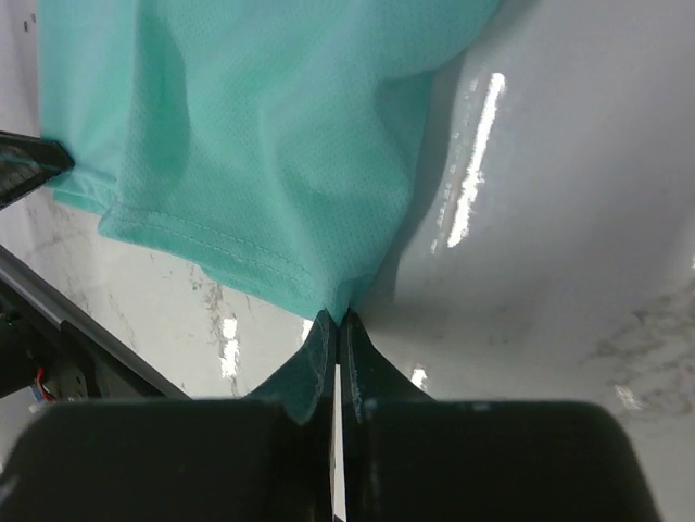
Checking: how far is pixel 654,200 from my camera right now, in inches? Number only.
3.6
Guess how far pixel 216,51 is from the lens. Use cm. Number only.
14.0
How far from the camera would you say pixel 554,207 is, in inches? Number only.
4.1
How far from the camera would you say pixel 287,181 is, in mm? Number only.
129
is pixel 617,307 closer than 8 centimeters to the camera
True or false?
false
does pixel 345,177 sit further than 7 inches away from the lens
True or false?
false
